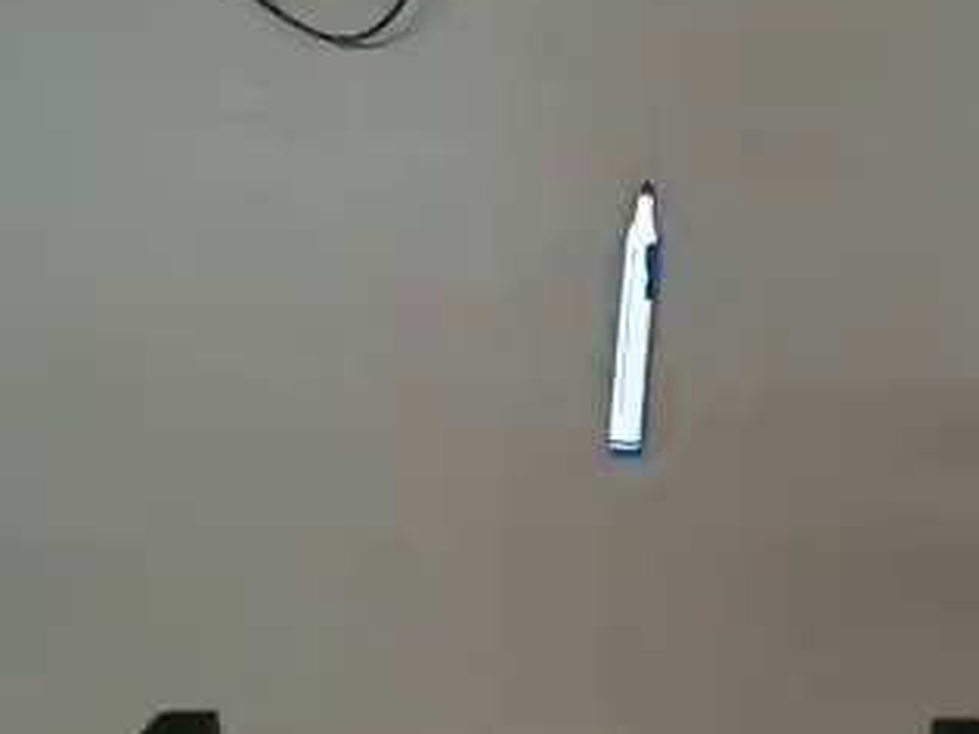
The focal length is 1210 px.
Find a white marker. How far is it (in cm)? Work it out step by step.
Pixel: (645, 249)
Endpoints: (624, 454), (646, 182)
Apparent size = √((646 - 624)² + (454 - 182)²) = 273 px
True size ≈ 13.6 cm
Depth = focal length · true size / apparent size = 1210 · 13.6 / 273 = 60.3 cm
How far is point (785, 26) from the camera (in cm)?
59.8
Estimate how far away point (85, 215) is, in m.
0.613
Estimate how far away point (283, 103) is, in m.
0.607
